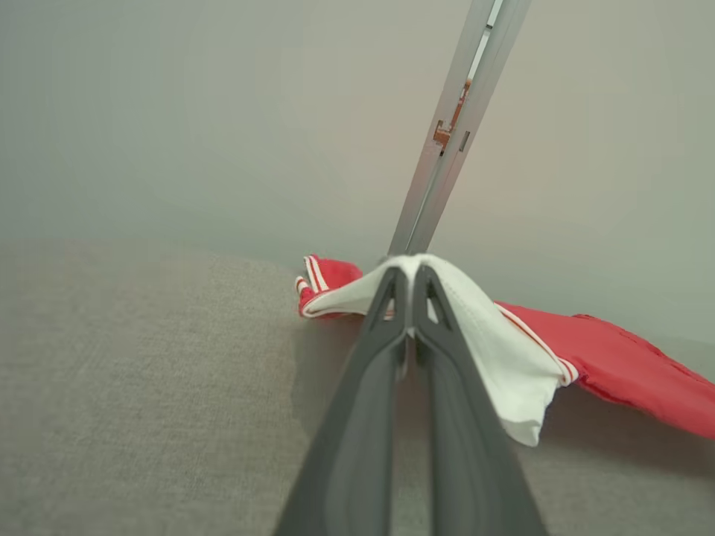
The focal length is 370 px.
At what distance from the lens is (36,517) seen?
170 millimetres

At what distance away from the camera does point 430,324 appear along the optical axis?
0.264ft

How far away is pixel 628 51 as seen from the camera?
0.496 metres

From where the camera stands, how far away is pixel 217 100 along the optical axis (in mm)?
548

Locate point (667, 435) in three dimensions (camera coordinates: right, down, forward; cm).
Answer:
(26.8, 14.7, 28.2)

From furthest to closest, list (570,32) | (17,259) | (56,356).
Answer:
(570,32)
(17,259)
(56,356)

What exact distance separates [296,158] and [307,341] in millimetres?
391

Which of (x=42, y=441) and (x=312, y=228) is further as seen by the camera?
(x=312, y=228)

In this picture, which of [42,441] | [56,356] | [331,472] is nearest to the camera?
[331,472]

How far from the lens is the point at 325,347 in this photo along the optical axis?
0.947 feet

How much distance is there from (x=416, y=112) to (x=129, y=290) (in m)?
0.454

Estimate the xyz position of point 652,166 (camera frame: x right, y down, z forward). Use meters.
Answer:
(0.546, -0.189, 0.597)

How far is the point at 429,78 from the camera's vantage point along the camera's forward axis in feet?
1.721

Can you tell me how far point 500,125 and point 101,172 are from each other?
651mm

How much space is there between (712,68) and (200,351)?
0.835 meters

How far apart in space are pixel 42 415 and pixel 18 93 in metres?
0.575

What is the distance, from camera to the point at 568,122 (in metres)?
0.556

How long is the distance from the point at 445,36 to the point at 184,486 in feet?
1.885

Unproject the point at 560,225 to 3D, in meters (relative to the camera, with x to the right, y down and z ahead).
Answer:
(0.396, -0.084, 0.661)

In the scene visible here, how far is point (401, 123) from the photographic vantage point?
56.2 centimetres

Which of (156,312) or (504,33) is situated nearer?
(156,312)

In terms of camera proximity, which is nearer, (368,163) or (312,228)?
(368,163)

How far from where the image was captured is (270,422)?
0.749 ft
